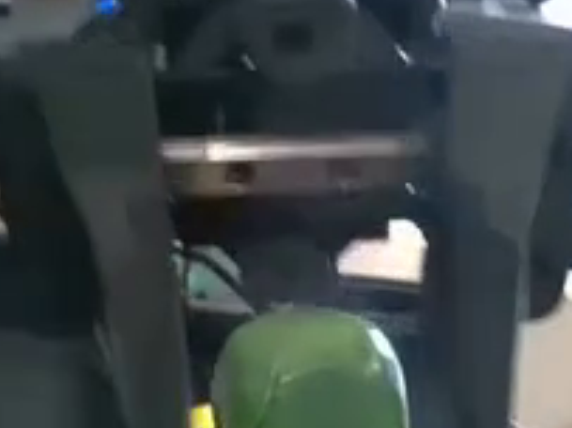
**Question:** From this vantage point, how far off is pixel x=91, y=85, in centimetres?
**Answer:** About 15.3 centimetres from the camera.

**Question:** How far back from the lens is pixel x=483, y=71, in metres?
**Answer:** It's roughly 0.160 metres from the lens.

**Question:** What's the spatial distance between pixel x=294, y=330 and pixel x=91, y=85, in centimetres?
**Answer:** I'd say 7.5 centimetres.

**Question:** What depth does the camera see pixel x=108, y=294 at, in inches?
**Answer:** Its depth is about 5.3 inches.

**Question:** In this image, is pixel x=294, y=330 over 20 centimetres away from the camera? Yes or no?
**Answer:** no

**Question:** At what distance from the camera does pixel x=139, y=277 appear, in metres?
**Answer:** 0.135 metres, roughly.

